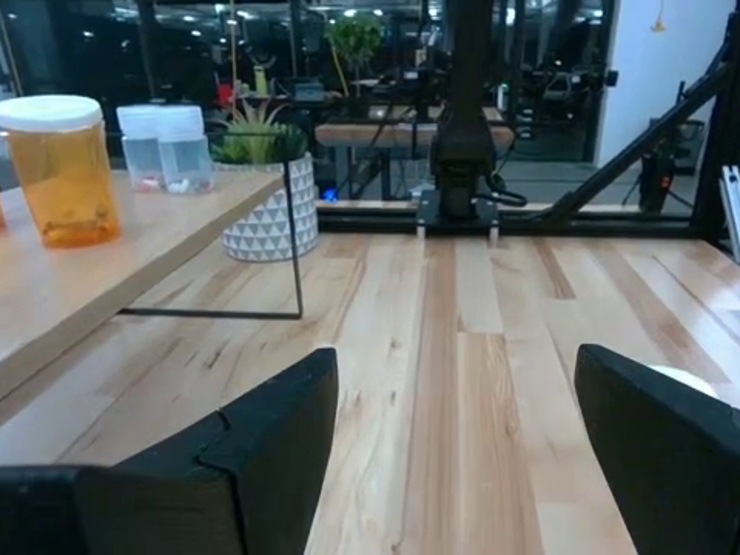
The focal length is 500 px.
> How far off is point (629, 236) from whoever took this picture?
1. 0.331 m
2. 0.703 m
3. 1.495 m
2.
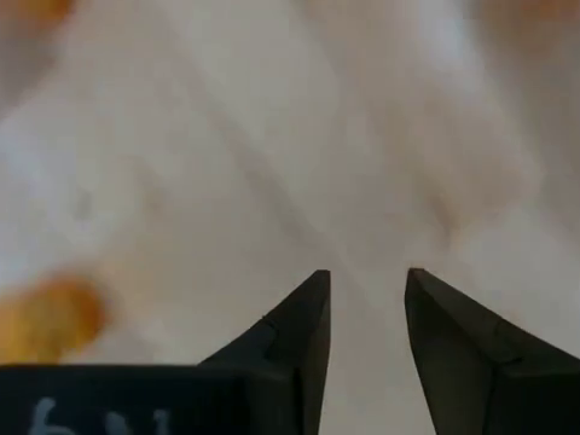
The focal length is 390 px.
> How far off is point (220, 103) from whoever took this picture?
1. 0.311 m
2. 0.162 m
2.
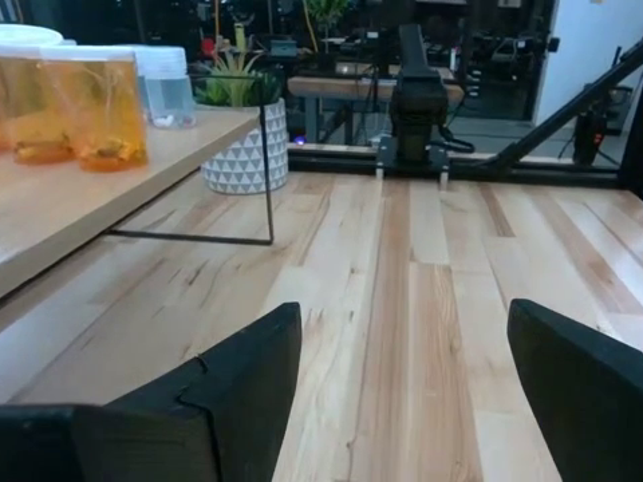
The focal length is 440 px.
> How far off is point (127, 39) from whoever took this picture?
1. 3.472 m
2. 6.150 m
1.
